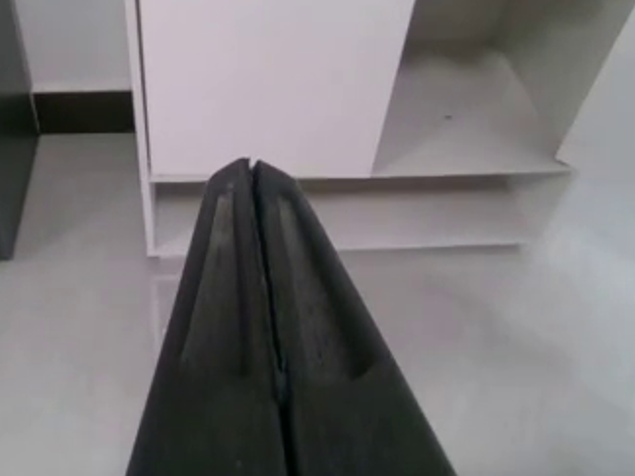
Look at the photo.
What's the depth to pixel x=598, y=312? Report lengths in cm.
96.1 centimeters.

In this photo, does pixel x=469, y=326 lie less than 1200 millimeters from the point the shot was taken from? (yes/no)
Yes.

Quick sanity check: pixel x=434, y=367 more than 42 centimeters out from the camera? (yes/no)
Yes.

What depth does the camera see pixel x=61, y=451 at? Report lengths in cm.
70.5 centimeters.

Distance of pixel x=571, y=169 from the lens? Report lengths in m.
0.902 meters.

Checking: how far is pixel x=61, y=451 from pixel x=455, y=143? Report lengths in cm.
63.8 centimeters.

